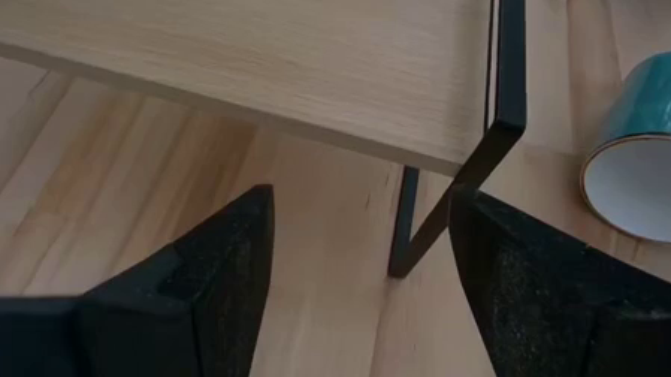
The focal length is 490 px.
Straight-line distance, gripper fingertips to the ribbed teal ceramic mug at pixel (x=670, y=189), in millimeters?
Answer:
About 308 millimeters straight-line.
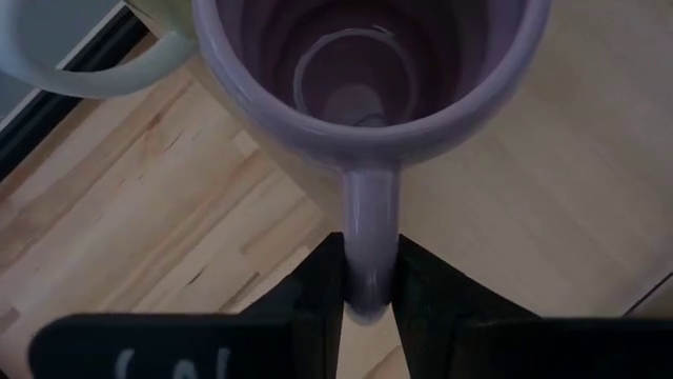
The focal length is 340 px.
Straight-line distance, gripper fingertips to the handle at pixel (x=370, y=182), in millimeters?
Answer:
About 33 millimeters straight-line.
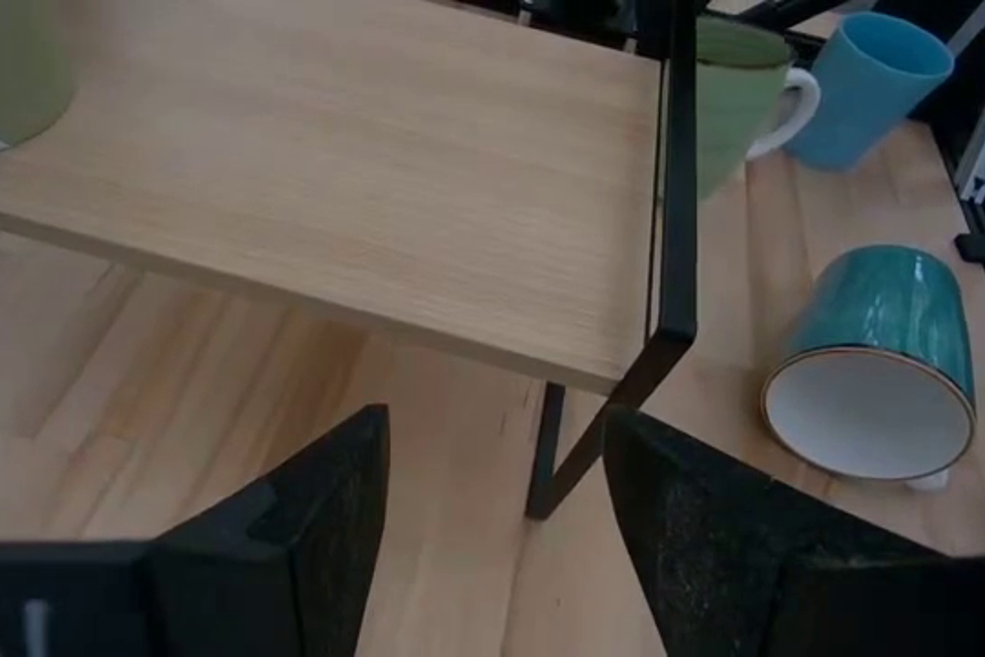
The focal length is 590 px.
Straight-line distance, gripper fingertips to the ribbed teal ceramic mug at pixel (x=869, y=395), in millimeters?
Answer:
About 295 millimeters straight-line.
